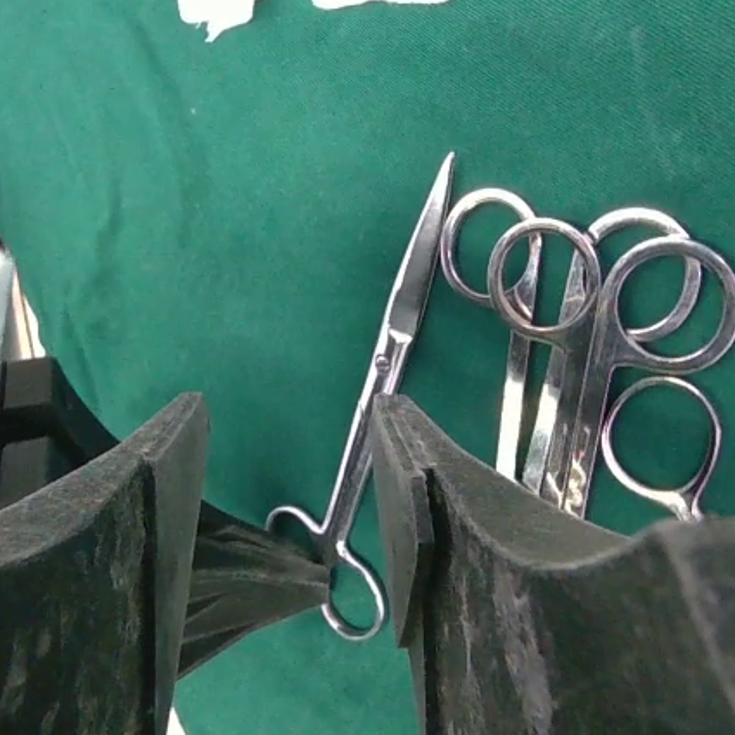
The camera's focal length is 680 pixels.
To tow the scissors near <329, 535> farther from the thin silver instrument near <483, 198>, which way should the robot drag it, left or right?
left

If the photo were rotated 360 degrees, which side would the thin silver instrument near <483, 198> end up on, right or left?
right

